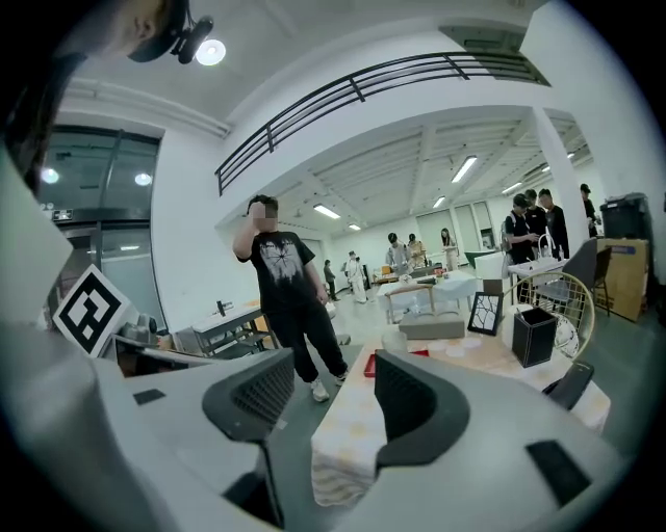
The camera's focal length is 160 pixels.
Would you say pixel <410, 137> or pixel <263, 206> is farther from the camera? pixel <410, 137>
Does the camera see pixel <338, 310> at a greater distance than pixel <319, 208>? Yes
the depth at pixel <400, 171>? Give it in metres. 2.72
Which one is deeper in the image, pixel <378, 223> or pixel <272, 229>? pixel <378, 223>
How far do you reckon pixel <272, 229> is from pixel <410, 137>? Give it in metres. 2.40
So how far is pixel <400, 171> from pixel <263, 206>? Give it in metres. 2.97
